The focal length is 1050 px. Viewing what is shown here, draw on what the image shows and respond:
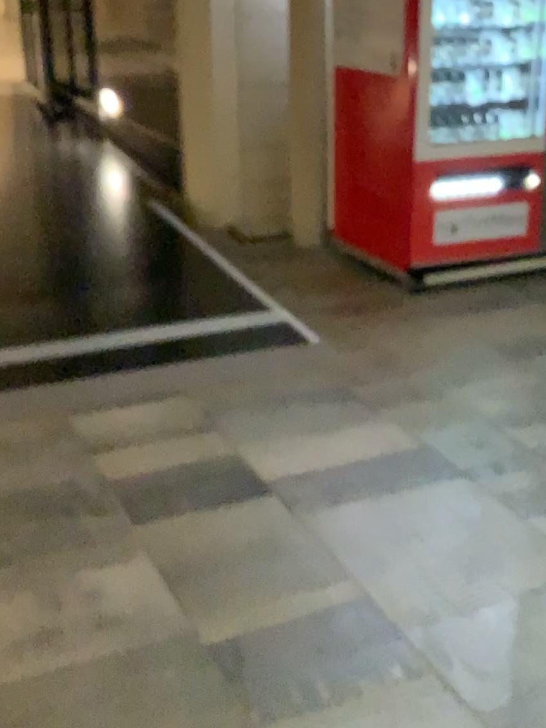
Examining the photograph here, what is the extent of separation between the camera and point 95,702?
93.9 inches

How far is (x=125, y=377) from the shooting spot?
420 centimetres

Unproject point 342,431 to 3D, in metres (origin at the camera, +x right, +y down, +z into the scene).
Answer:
(0.25, 0.24, 3.70)

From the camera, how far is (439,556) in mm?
2910

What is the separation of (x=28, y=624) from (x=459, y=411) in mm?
1812

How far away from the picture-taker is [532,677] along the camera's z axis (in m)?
2.42

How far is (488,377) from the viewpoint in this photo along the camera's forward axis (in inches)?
164

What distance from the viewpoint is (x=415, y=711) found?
91.5 inches

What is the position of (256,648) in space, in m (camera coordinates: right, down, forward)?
(-0.04, 0.68, 2.55)

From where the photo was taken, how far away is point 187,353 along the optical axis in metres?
4.40

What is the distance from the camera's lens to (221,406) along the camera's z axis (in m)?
3.91

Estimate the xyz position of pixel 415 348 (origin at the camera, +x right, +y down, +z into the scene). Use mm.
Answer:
(608, -65, 4466)

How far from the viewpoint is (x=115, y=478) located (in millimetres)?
3407
